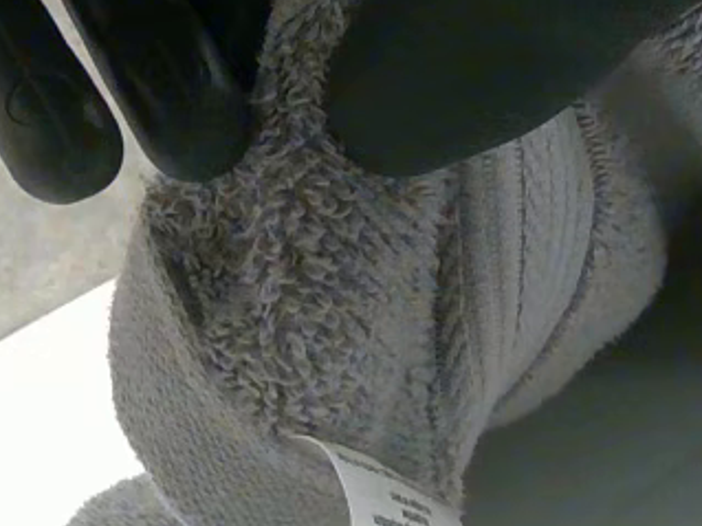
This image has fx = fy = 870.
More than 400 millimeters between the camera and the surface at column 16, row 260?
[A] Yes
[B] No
[A]

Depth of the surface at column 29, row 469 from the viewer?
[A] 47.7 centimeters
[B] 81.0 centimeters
[A]

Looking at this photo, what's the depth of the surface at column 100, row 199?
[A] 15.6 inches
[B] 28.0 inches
[B]

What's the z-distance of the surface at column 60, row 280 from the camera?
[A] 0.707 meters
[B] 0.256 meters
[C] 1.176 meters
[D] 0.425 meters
[A]

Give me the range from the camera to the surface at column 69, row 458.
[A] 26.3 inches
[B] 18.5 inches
[B]

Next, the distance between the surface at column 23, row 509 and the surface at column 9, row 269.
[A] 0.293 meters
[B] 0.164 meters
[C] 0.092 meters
[A]

